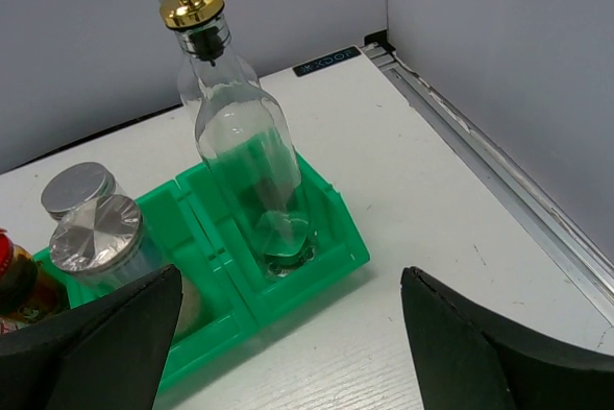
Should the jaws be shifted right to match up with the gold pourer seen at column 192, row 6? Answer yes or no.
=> No
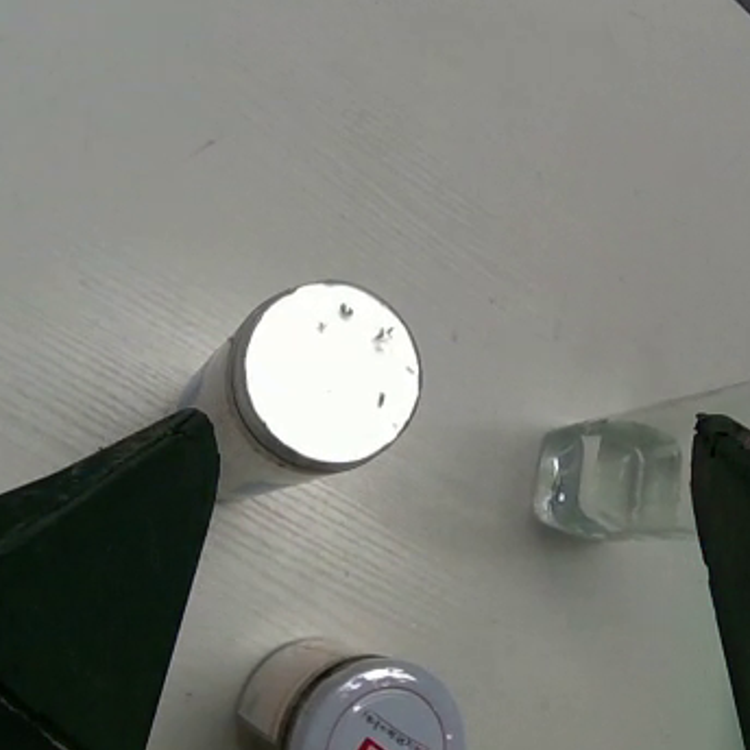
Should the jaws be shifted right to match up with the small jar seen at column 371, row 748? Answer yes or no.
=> No
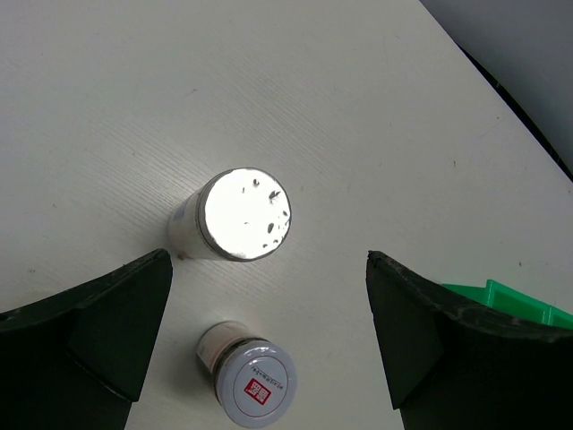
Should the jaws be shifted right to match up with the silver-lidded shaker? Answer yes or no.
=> No
